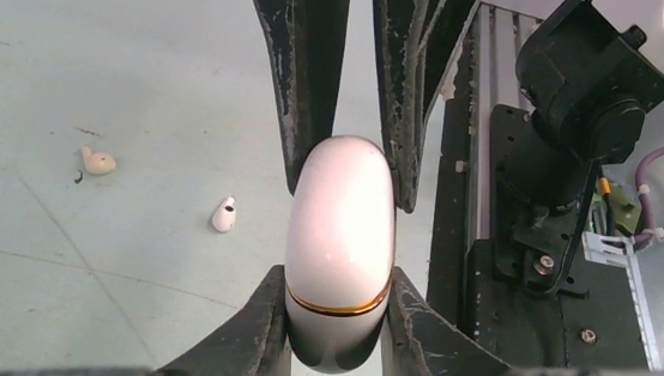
Which of these is closer to the viewer: the white charging case located at (339, 214) or the white earbud located at (224, 214)?
the white charging case
Find the distance between point (475, 289) and the camera.
34.7 cm
When you look at this photo, can you tell me which of the two, point (609, 34) or point (206, 168), is positioned farther away from the camera that took it?
point (206, 168)
Work out how far point (597, 196) is from the camera's viewpoint.
42.6 cm
Camera distance of point (525, 237)?
36.8 cm
i need the depth for point (200, 116)
42.4 cm
Find the depth of point (434, 173).
42.4 cm
